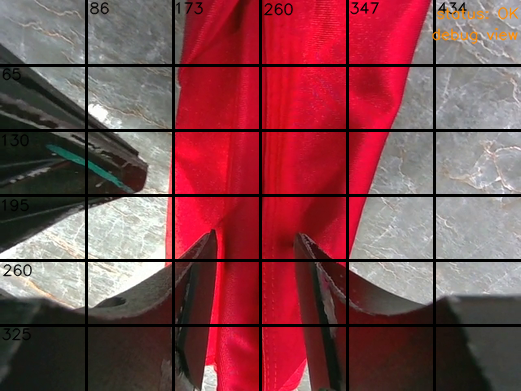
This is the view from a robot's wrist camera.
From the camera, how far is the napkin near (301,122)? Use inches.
5.4 inches

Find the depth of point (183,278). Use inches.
3.7 inches

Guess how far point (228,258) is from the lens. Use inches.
6.0 inches

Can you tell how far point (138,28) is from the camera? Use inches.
5.1 inches

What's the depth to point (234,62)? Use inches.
5.1 inches

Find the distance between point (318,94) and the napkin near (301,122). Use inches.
0.5 inches

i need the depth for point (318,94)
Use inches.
5.2 inches

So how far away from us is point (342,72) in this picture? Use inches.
5.1 inches

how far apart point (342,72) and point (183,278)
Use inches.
3.9 inches

